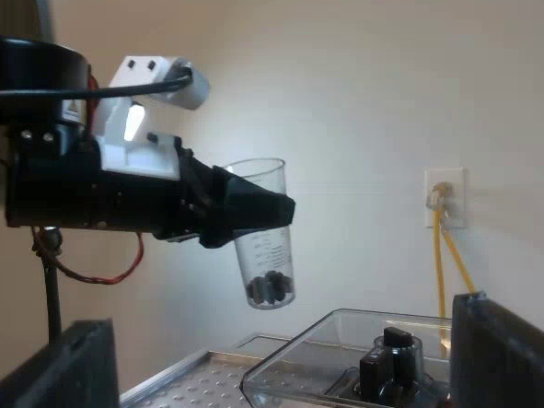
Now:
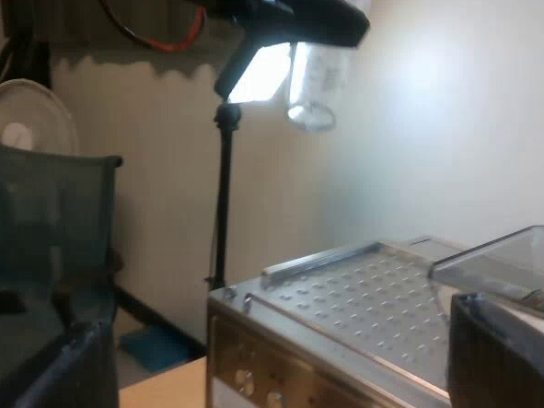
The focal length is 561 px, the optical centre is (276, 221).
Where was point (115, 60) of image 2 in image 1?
out of view
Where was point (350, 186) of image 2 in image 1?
[188, 289]
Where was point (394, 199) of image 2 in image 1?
[232, 294]
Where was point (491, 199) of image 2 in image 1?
[317, 277]
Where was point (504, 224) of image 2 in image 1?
[333, 297]
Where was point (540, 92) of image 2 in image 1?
[335, 177]
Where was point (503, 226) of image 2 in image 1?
[332, 299]
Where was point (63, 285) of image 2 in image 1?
out of view
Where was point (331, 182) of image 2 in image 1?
[169, 289]
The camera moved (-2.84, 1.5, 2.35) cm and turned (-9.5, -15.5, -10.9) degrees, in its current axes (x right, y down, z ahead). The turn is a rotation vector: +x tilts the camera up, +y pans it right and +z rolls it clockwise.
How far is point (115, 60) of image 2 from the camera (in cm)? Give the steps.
Match in image 1: out of view, so can't triangulate
Depth ≈ 223.9 cm
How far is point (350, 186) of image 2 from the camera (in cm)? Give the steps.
Match in image 1: (188, 289)
Lens distortion: small
Corrected for the turn = (188, 289) rotated by (9.5, 15.5, 10.9) degrees = (338, 192)
Disparity in x = 338 - 350 = -12 px
Pixels from centre = 338 - 276 = 62 px
Depth = (focal length × move right - pixels from centre × move ahead) / disparity = (561 × (-2.84) - 62 × 2.35) / (-12) = (-1593.24 - 145.7) / (-12) = -1738.94 / (-12) = 144.9 cm
